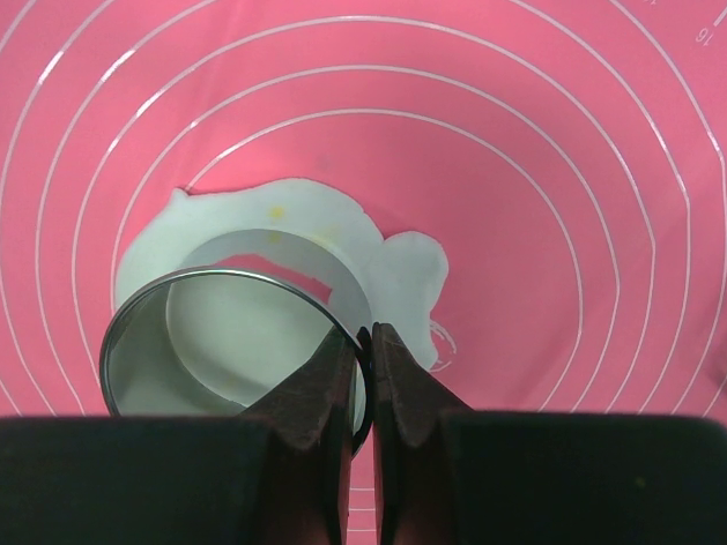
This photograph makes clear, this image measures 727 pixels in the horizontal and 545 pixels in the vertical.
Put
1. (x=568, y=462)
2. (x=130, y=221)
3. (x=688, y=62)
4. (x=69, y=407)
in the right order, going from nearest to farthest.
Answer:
(x=568, y=462) < (x=688, y=62) < (x=130, y=221) < (x=69, y=407)

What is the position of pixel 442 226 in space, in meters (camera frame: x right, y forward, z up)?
(0.024, 0.155, 0.014)

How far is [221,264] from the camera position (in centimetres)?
14.1

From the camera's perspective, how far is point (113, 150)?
0.146 metres

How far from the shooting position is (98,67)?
13.7 centimetres

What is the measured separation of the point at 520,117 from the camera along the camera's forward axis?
0.141 meters

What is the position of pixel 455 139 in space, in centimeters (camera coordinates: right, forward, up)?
(2.7, 14.4, 3.8)

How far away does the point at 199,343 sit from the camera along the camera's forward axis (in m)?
0.166

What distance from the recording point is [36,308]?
0.168 meters

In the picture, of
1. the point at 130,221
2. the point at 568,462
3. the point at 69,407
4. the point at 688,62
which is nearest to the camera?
the point at 568,462

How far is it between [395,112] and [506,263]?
0.059 metres

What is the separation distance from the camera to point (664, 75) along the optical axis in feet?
0.444

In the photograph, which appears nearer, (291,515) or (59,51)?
(291,515)

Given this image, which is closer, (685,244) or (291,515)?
(291,515)

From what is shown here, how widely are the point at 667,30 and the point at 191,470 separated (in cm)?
15.6

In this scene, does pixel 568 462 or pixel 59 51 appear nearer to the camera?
pixel 568 462

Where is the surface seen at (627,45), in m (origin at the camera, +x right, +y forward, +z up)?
(0.071, 0.132, 0.061)

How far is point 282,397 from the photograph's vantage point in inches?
3.46

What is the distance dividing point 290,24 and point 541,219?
91 mm

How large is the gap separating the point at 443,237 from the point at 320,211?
39mm

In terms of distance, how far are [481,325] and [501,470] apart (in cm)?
14.1

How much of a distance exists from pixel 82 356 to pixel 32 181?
6.2 centimetres

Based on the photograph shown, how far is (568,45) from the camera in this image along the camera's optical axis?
133mm
